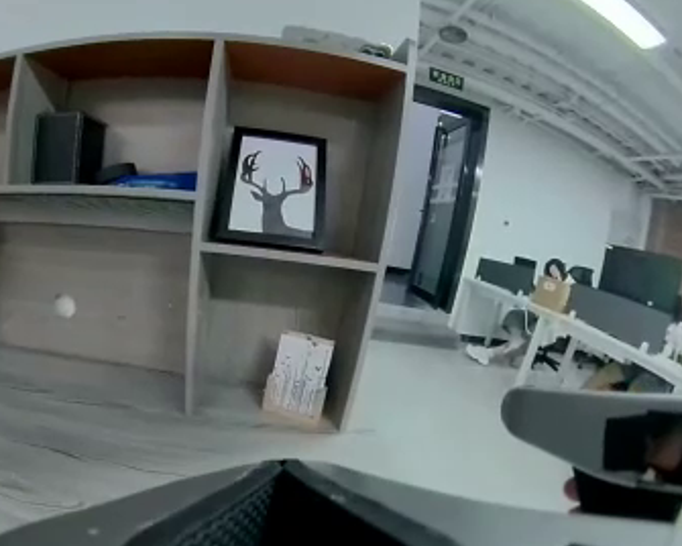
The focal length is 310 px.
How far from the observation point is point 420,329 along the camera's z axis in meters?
3.315

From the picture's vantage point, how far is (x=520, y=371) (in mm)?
2540

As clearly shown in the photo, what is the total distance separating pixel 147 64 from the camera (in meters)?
0.376

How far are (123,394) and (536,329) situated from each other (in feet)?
9.530

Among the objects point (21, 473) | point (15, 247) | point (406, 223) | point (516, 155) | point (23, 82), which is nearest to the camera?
point (21, 473)

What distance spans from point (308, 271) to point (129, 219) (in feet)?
1.071

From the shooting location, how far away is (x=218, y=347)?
530mm

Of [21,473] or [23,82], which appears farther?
[23,82]

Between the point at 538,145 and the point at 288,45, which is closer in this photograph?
the point at 288,45

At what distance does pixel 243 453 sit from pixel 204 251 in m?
0.291

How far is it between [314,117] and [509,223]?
3.581m

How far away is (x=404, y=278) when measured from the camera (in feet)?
14.411

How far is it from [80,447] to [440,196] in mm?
4031

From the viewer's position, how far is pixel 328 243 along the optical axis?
1.761 feet

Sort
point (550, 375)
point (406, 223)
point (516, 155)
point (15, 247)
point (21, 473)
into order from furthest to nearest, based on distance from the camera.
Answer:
point (406, 223)
point (516, 155)
point (550, 375)
point (15, 247)
point (21, 473)

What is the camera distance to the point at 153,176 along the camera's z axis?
36.5cm

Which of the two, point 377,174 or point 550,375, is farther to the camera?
point 550,375

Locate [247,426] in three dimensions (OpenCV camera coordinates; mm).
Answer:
(-140, 241, 426)

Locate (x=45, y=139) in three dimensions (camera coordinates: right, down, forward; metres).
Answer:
(-0.437, -0.228, 0.327)

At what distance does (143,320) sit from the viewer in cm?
49.0

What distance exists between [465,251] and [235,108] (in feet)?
10.762

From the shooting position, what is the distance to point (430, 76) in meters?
2.571

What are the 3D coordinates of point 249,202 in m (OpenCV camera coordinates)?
(-0.130, -0.105, 0.431)
